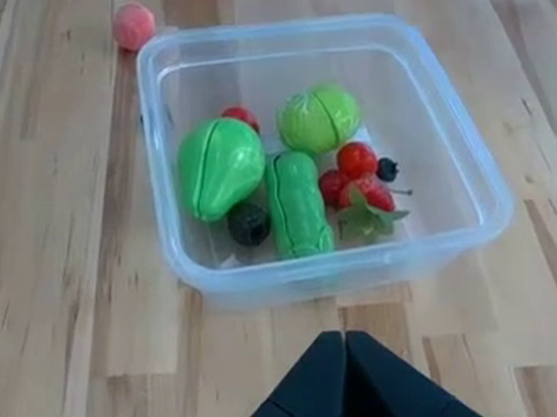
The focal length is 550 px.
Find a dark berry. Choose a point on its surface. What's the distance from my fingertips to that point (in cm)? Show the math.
Where the fingertips would meet: pixel (349, 355), depth ~ 10.9 cm
Dark berry: pixel (247, 216), depth ~ 31.6 cm
Forward = object depth - fingertip depth = 31.6 - 10.9 = 20.7 cm
Right of the fingertips ~ -3.9 cm
Down from the fingertips ~ -4.5 cm
Total distance = sqrt(forward**2 + right**2 + down**2) = sqrt(20.7**2 + (-3.9)**2 + (-4.5)**2) = 21.5 cm
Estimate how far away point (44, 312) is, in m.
0.29
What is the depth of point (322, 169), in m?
0.35
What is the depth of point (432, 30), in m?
0.45
